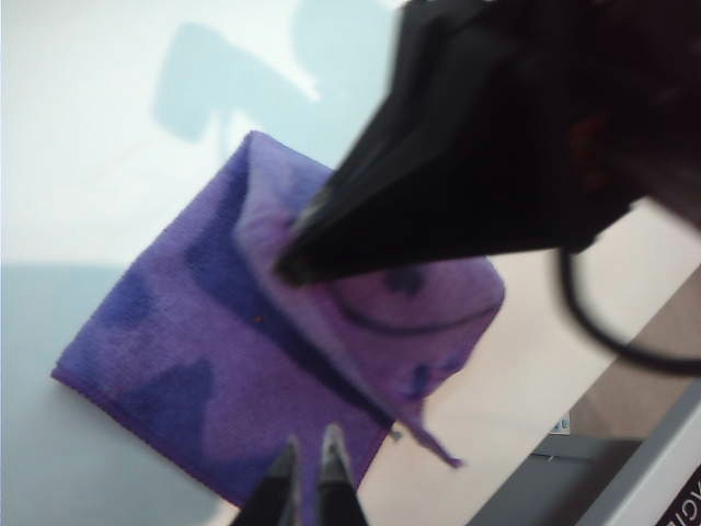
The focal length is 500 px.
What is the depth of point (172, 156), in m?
0.257
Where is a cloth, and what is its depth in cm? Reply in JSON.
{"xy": [215, 361], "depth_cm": 23.7}
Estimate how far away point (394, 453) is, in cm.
27.2
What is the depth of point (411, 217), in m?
0.134
